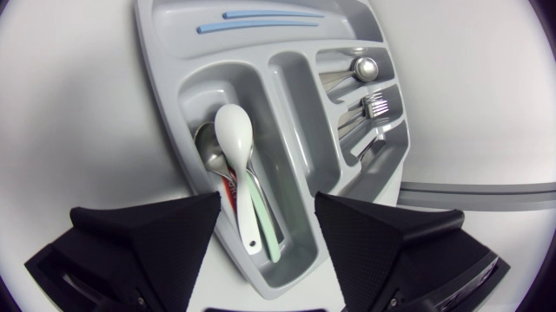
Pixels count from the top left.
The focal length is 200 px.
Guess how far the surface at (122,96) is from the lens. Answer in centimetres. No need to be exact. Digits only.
11
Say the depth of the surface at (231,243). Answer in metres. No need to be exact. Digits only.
0.12
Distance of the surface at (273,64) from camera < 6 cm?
no
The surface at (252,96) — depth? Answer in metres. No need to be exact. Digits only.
0.14
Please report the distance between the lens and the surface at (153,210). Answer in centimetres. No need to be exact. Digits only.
6
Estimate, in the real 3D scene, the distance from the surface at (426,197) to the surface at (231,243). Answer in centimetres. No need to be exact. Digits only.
52
